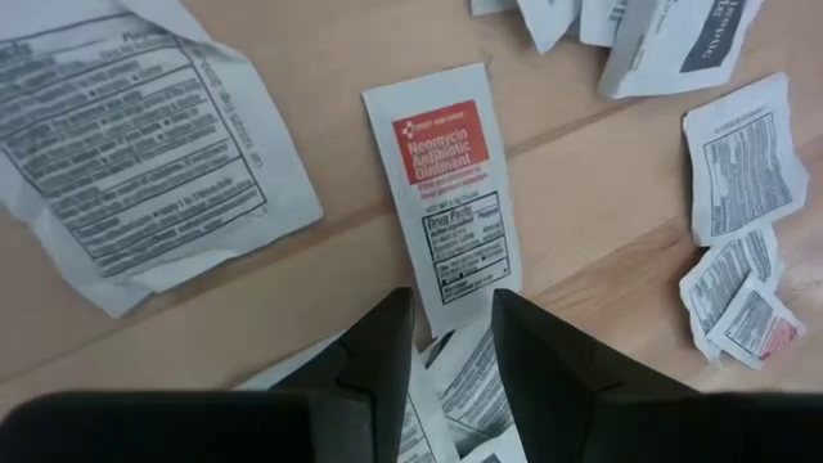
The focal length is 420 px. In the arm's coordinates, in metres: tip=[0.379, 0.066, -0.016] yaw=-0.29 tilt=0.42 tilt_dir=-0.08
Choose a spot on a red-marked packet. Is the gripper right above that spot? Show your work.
Red-marked packet: at (432, 120)
Going straight down, the gripper lands at: (452, 304)
Offset right in the picture ≈ -0.011 m
Offset up in the picture ≈ 0.047 m
Picture right, in the arm's axes = (cos(yaw), sin(yaw)) = (cos(-0.29), sin(-0.29)) = (0.958, -0.286)
Picture up, in the arm's axes = (-sin(yaw), cos(yaw)) = (0.286, 0.958)
Move = offset right × picture right + offset up × picture up = -0.011 × (0.958, -0.286) + 0.047 × (0.286, 0.958) = (0.003, 0.048) m
Goal = tip + move = (0.379, 0.066) + (0.003, 0.048) = (0.382, 0.114) m
Length of the move = √(0.003² + 0.048²) = 0.048 m
Lined up (within 0.02 m)? 0.048 ≥ 0.02, so no
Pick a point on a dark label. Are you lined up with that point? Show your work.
Dark label: at (713, 45)
Going straight down, the gripper lands at: (452, 304)
Offset right in the picture ≈ 0.062 m
Offset up in the picture ≈ 0.064 m
Picture right, in the arm's axes = (cos(yaw), sin(yaw)) = (cos(-0.29), sin(-0.29)) = (0.958, -0.286)
Picture up, in the arm's axes = (-sin(yaw), cos(yaw)) = (0.286, 0.958)
Move = offset right × picture right + offset up × picture up = 0.062 × (0.958, -0.286) + 0.064 × (0.286, 0.958) = (0.078, 0.044) m
Goal = tip + move = (0.379, 0.066) + (0.078, 0.044) = (0.457, 0.110) m
Length of the move = √(0.078² + 0.044²) = 0.090 m
Lined up (within 0.02 m)? 0.090 ≥ 0.02, so no
